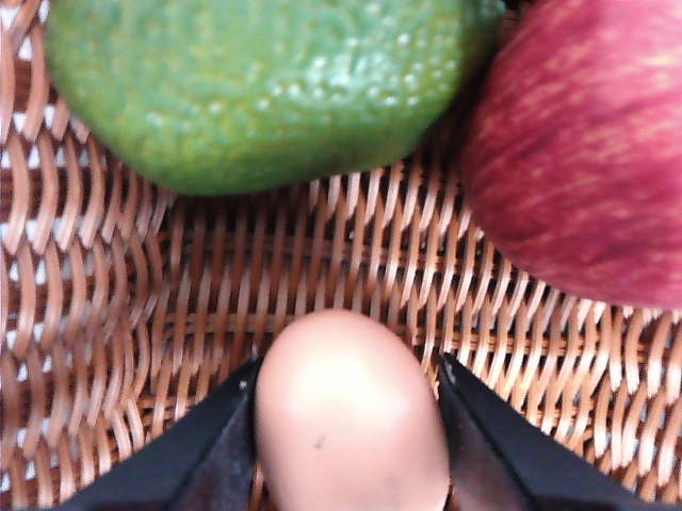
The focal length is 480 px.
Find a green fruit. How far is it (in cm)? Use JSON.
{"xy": [257, 86], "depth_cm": 7.5}
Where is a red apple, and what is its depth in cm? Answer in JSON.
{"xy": [581, 149], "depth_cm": 7.2}
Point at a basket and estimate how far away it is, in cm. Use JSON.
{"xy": [321, 257], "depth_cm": 13.1}
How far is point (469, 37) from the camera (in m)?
0.087
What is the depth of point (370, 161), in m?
0.099
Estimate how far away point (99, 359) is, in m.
0.114
